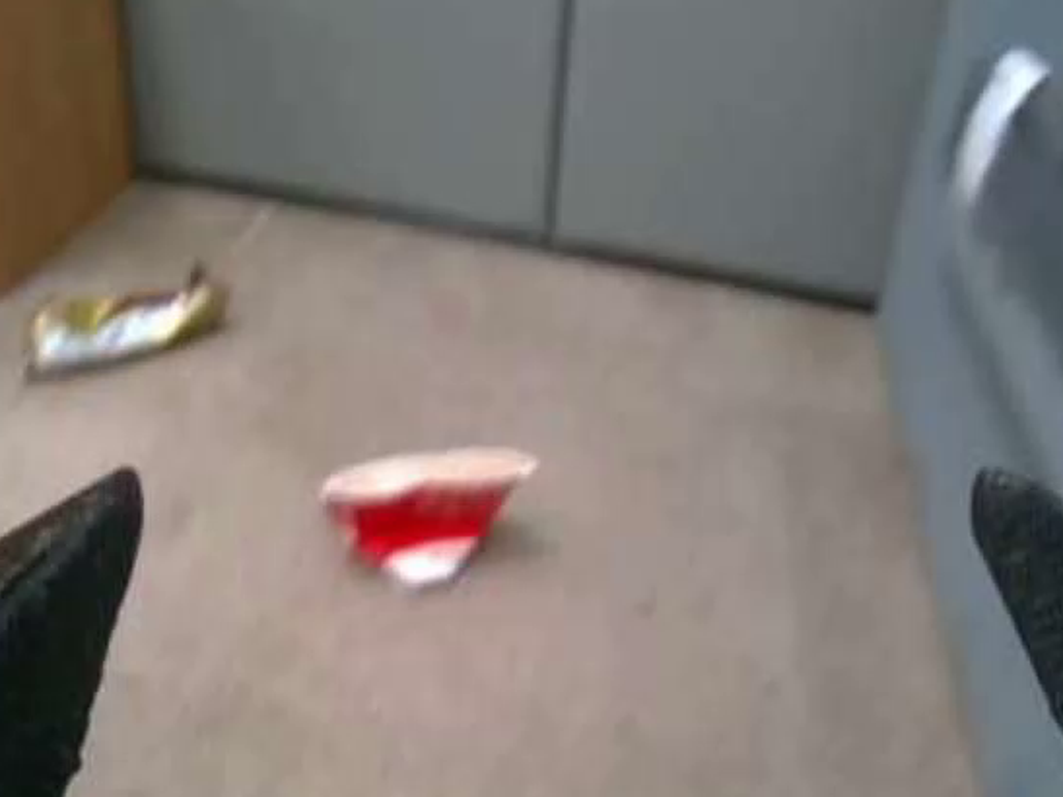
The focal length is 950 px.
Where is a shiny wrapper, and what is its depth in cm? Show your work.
Position in the image: (84, 331)
Endpoints: (30, 344), (225, 301)
Size in pixels = sqrt((225 - 30)^2 + (344 - 301)^2) = 200 px
True size: about 19.1 cm
Distance from the camera = focal length * true size / size in pixels = 950 * 19.1 / 200 = 90.7 cm
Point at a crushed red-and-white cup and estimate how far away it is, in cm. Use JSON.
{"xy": [414, 516], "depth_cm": 73.0}
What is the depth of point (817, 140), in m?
1.048
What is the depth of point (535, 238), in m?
1.171
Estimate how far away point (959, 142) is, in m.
0.754
